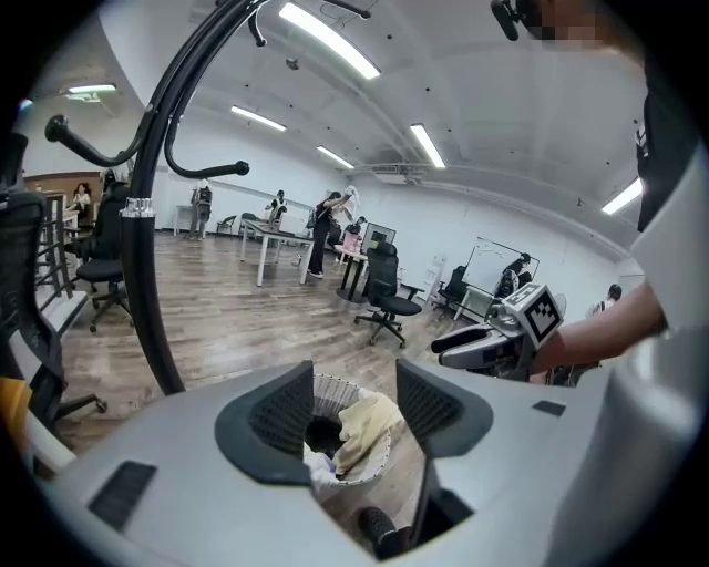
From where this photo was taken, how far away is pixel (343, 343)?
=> 154.1 centimeters
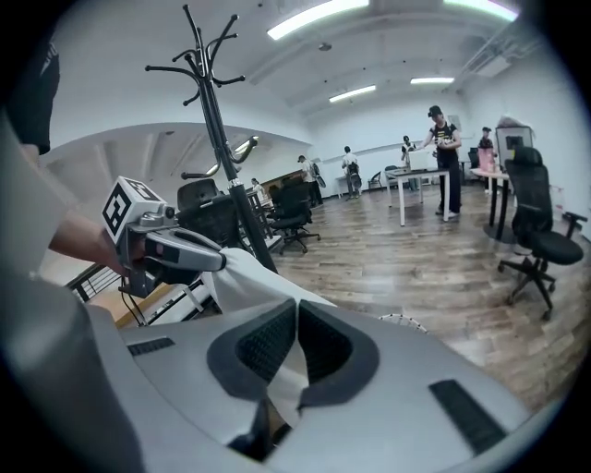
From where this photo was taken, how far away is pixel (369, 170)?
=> 414.1 centimeters
